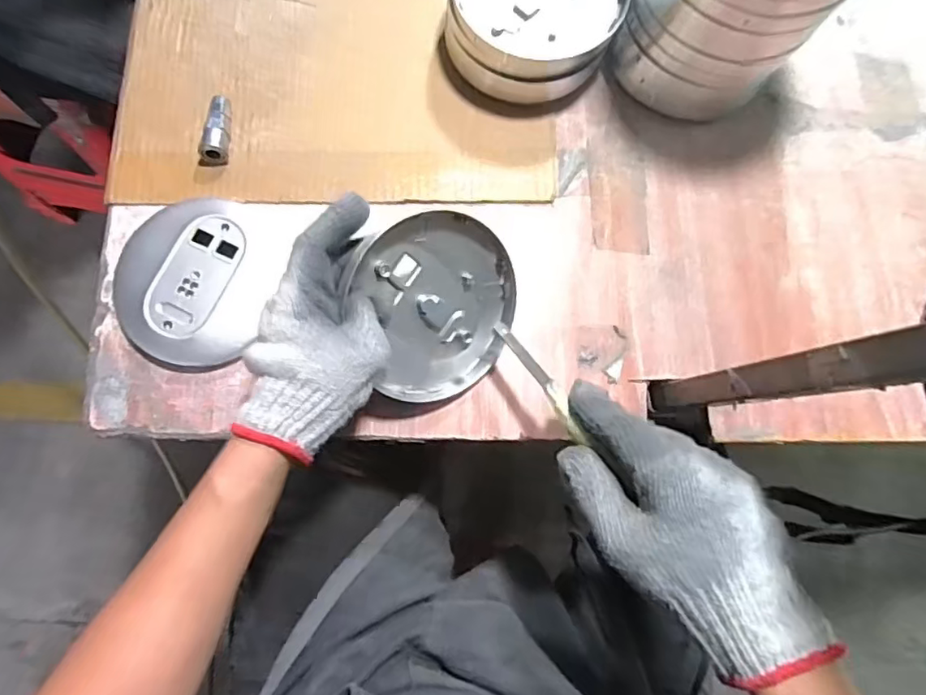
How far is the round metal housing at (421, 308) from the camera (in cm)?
41.0
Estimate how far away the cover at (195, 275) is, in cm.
45.7
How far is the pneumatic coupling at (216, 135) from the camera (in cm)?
48.5
